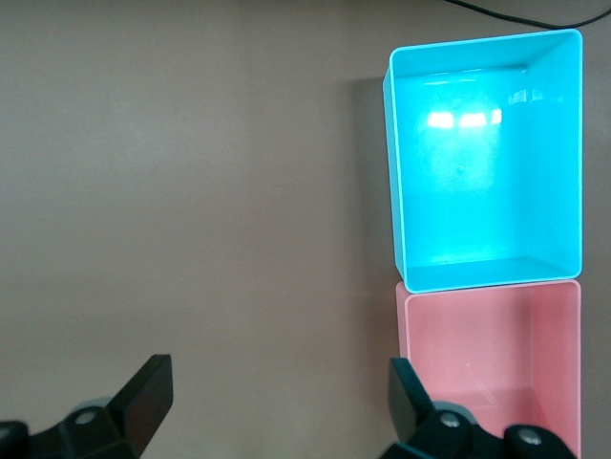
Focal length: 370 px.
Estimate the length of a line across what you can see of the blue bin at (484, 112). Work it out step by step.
Actual span ≈ 32.3 cm
Edge pixels: (480, 39), (498, 284)
Apparent span = √((498 - 480)² + (284 - 39)²) = 246 px
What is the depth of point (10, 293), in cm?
61.7
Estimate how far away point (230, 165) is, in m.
0.585
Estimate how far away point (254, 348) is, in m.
0.625
